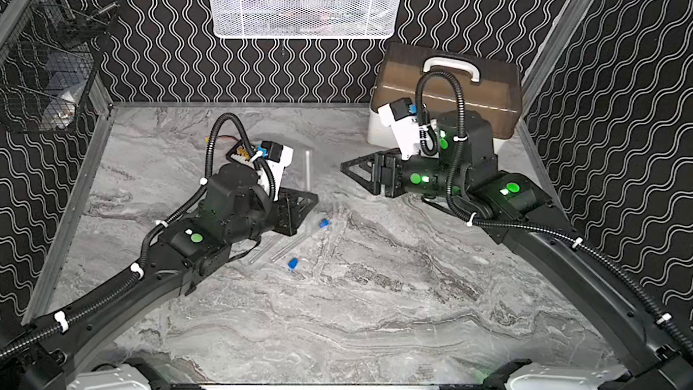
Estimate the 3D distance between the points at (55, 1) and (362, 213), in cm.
83.9
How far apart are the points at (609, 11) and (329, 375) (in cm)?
94.0
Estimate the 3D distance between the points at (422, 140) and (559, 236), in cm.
22.4
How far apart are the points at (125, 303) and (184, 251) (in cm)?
10.1
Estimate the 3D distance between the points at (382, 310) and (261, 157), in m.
0.440
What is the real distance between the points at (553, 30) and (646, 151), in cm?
39.8
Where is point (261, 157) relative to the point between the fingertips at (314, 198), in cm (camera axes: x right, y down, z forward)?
-8.9, -7.4, -9.8
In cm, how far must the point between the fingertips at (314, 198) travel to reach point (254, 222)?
15.2
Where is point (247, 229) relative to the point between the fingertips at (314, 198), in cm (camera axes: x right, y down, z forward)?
-10.7, 3.4, -12.1
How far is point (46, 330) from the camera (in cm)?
43.6
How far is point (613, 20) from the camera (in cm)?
90.6
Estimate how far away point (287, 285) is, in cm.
90.9
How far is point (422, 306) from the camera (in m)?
0.882
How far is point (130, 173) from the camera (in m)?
1.086
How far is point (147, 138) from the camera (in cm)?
115.9
